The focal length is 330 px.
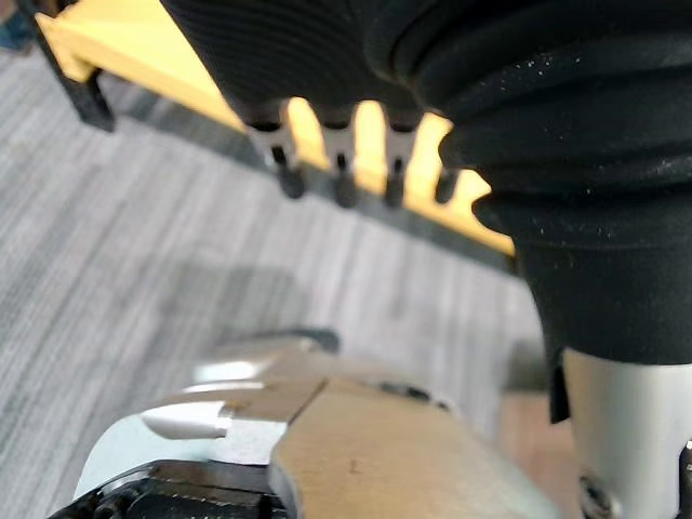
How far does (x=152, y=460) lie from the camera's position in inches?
4.72

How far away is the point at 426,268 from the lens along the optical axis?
26.67 inches

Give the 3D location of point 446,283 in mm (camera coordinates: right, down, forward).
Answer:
(189, 29, 685)

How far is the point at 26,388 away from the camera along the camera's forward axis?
40.3 cm

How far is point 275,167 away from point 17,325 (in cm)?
50.2

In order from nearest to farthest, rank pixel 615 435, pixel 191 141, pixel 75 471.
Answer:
pixel 615 435 < pixel 75 471 < pixel 191 141

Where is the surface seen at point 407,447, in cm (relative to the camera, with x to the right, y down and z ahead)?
(1.9, 6.6, 12.2)

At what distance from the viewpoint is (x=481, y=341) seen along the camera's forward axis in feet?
2.226

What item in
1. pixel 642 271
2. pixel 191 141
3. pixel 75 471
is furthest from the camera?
pixel 191 141

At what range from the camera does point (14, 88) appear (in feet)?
1.611

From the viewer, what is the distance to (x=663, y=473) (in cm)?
9.5

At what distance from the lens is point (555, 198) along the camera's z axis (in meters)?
0.058

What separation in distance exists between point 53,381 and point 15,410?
4.8 cm

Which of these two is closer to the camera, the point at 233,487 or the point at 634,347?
the point at 634,347

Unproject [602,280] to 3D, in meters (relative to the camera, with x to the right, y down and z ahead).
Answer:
(0.050, 0.002, 0.066)

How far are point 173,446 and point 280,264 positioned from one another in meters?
0.451

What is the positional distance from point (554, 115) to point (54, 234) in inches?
24.17

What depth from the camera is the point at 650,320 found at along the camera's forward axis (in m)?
0.069

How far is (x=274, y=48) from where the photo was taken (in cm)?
7.3

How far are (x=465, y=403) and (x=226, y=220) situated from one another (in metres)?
0.551

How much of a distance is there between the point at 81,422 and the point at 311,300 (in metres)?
0.344

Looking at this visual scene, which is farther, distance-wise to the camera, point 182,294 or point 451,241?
point 451,241

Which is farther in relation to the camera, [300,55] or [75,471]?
[75,471]
